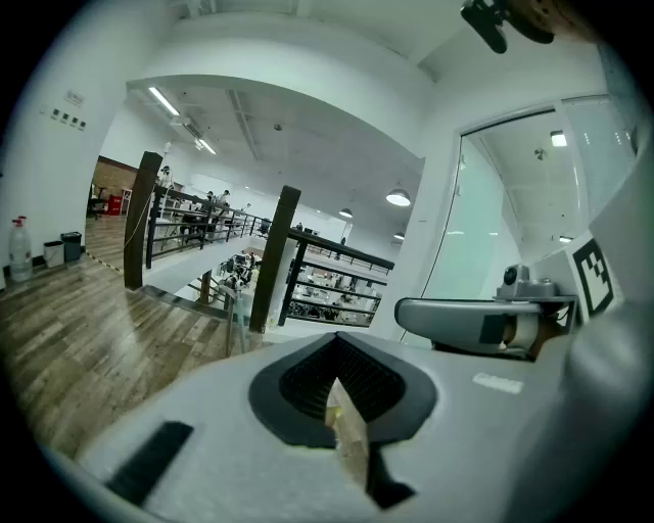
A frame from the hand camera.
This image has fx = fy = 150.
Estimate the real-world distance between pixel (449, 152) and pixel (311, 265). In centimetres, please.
165.1 cm.

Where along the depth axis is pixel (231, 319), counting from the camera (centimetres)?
54.0 cm.

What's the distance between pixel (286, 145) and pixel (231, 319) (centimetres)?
533.3 cm.

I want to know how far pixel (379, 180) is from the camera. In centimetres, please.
459.7 cm.

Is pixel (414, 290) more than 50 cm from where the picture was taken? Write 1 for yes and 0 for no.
1

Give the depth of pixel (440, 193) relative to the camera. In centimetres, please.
110.0 cm.

